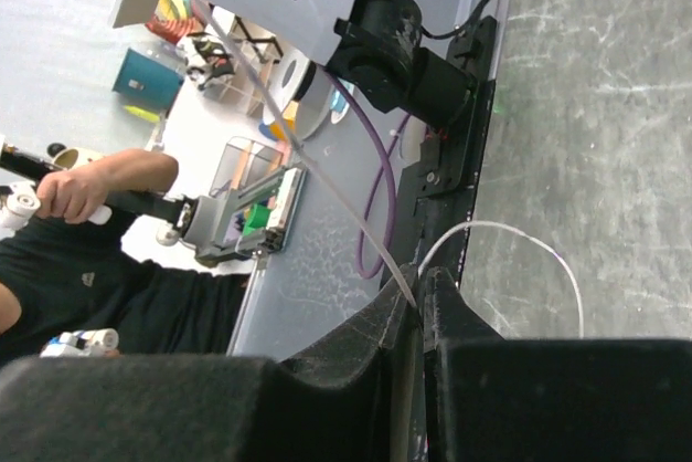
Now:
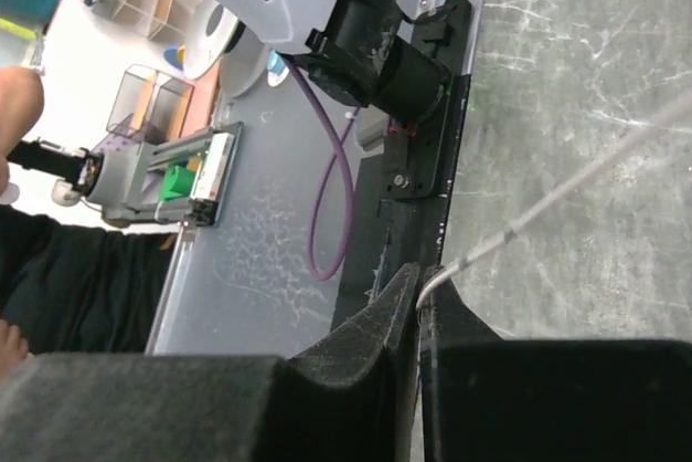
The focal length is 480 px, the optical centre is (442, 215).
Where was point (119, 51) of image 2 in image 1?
[223, 127]
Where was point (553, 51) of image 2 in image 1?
[565, 43]
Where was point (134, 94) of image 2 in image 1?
[232, 163]
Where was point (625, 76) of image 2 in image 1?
[628, 50]
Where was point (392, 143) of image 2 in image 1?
[427, 148]
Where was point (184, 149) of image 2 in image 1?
[262, 188]
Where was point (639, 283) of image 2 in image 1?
[645, 233]
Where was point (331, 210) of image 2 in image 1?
[377, 218]
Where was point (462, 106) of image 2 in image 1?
[488, 107]
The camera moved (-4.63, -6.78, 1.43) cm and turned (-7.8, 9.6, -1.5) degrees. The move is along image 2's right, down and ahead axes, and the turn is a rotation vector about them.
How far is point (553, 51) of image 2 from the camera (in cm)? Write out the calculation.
Match in image 1: (565, 43)
Lens distortion: small
With the camera's turn undone = (565, 43) rotated by (7.8, -9.6, 1.5) degrees = (492, -26)
Disparity in y = -26 - 51 = -77 px
Pixels from centre = -26 - 215 = -241 px
Depth = (focal length * move down - pixels from centre * move ahead) / disparity = (480 * (-6.78) - (-241) * 1.43) / (-77) = (-3254.4 - (-344.63)) / (-77) = -2909.77 / (-77) = 37.8 cm
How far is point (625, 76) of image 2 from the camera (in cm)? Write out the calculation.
Match in image 1: (628, 50)
Lens distortion: small
With the camera's turn undone = (628, 50) rotated by (7.8, -9.6, 1.5) degrees = (553, -12)
Disparity in y = -12 - 76 = -88 px
Pixels from centre = -12 - 215 = -227 px
Depth = (focal length * move down - pixels from centre * move ahead) / disparity = (480 * (-6.78) - (-227) * 1.43) / (-88) = (-3254.4 - (-324.61)) / (-88) = -2929.79 / (-88) = 33.3 cm
